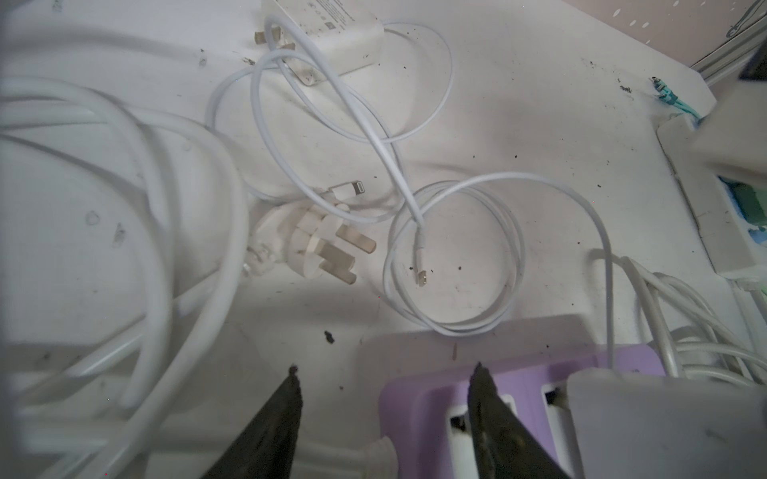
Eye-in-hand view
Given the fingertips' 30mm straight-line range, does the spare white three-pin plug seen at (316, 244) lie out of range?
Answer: Yes.
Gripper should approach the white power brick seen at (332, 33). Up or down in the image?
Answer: up
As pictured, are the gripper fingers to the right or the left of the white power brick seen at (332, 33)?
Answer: right
